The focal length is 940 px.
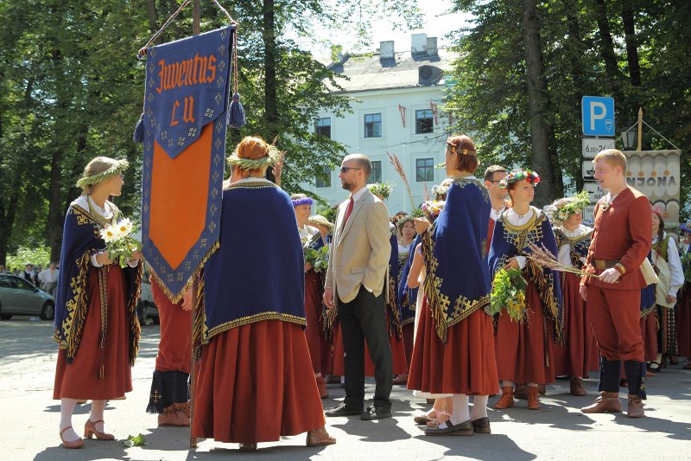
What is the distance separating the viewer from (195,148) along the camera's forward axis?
6527 millimetres

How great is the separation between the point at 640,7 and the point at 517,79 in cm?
388

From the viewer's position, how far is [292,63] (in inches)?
1065

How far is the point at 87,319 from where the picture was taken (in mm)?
7000

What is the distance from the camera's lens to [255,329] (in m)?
6.34

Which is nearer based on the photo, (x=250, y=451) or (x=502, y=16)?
(x=250, y=451)

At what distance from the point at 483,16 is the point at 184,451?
20001 millimetres

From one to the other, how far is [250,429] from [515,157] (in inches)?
827

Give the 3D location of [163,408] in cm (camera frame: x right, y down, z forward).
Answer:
(-146, 143, 757)

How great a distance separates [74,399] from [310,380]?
5.80 ft

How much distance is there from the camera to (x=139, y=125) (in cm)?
704

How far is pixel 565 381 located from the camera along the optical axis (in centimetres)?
1141

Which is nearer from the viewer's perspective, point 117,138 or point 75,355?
point 75,355

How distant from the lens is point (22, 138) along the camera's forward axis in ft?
111

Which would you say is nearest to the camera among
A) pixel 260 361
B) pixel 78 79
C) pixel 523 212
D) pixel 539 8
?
pixel 260 361

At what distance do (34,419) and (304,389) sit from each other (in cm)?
289

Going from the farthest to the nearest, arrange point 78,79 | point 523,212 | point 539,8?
1. point 78,79
2. point 539,8
3. point 523,212

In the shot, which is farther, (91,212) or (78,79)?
(78,79)

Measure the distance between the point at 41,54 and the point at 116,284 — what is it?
27.6 meters

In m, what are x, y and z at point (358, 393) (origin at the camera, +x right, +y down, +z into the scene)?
(0.11, 1.42, 8.24)

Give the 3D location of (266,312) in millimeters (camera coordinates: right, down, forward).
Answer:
(-531, 551, 6316)

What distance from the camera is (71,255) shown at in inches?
279

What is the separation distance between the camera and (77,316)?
6.95 m
